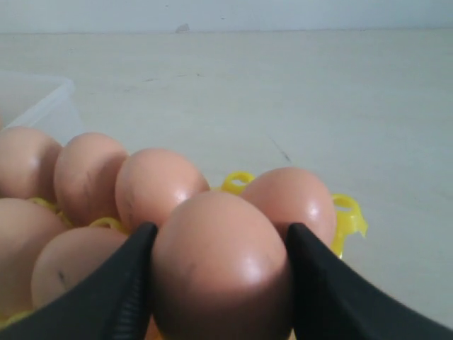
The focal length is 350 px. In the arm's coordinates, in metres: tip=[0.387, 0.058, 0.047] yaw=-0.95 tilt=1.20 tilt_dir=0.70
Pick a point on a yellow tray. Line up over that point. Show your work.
Yellow tray: at (347, 215)
Spot straight below the gripper: (223, 247)
Gap right in the picture: about 0.050 m
Gap up in the picture: about 0.026 m
Picture right, in the arm's axes = (cos(yaw), sin(yaw)) = (cos(-0.95), sin(-0.95)) = (0.582, -0.813)
Picture up, in the arm's axes = (-sin(yaw), cos(yaw)) = (0.813, 0.582)
Move = gap right * picture right + gap up * picture up = 0.050 * (0.582, -0.813) + 0.026 * (0.813, 0.582) = (0.050, -0.026) m
New position = tip + move = (0.387, 0.058) + (0.050, -0.026) = (0.437, 0.032) m
Distance to move = sqrt(0.050^2 + (-0.026)^2) = 0.056 m
Lined up already (within 0.02 m)? 0.056 >= 0.02, so no
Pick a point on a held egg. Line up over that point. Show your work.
Held egg: at (219, 284)
Spot straight below the gripper: (223, 247)
Gap right in the picture: about 0.003 m
Gap up in the picture: about -0.027 m
Picture right, in the arm's axes = (cos(yaw), sin(yaw)) = (cos(-0.95), sin(-0.95)) = (0.582, -0.813)
Picture up, in the arm's axes = (-sin(yaw), cos(yaw)) = (0.813, 0.582)
Move = gap right * picture right + gap up * picture up = 0.003 * (0.582, -0.813) + (-0.027) * (0.813, 0.582) = (-0.020, -0.018) m
New position = tip + move = (0.387, 0.058) + (-0.020, -0.018) = (0.367, 0.040) m
Distance to move = sqrt((-0.020)^2 + (-0.018)^2) = 0.027 m
Lined up already (within 0.02 m)? 0.027 >= 0.02, so no
